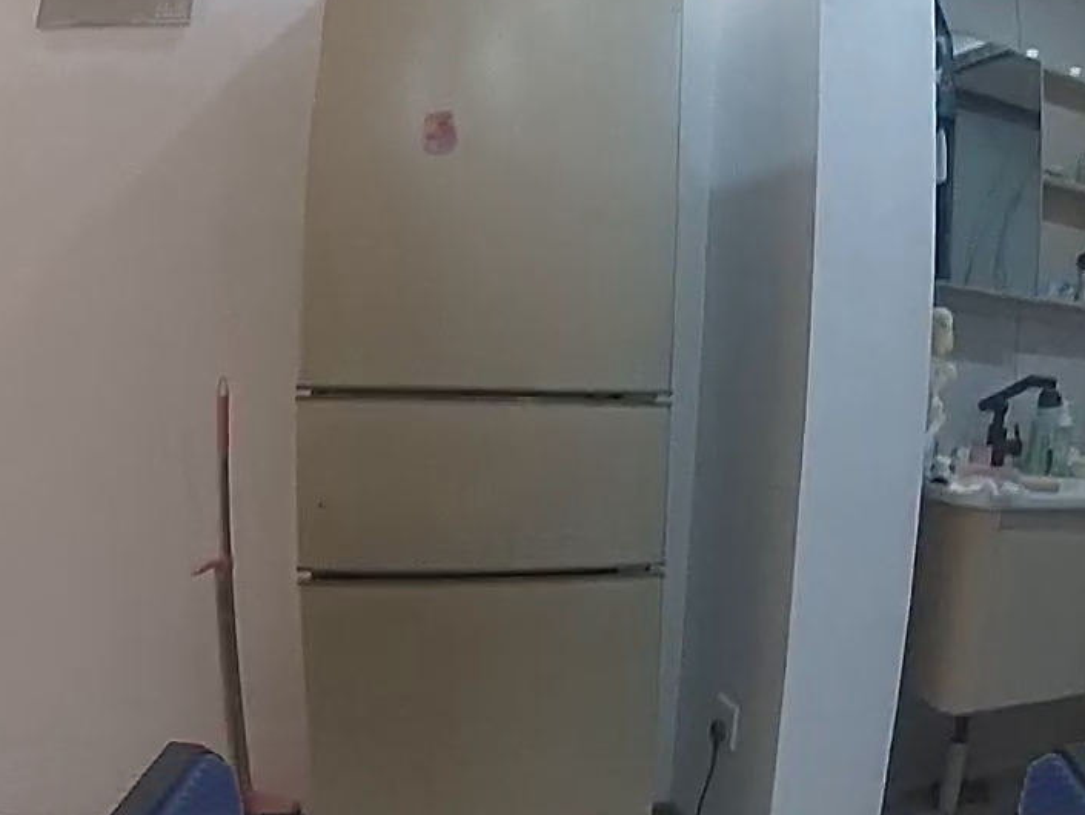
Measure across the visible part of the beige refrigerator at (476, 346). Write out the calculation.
Physical span ≈ 50.6 cm
Edges: (302, 341), (671, 353)
Span in the image = √((671 - 302)² + (353 - 341)²) = 369 px
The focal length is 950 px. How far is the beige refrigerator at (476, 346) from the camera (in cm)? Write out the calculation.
Depth = focal length · physical span / span in the image = 950 · 50.6 / 369 = 130.3 cm
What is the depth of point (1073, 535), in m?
1.677
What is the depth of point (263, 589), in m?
1.621
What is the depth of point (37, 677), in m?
1.526
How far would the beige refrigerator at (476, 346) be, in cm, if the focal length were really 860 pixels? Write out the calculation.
Depth = focal length · physical span / span in the image = 860 · 50.6 / 369 = 117.9 cm
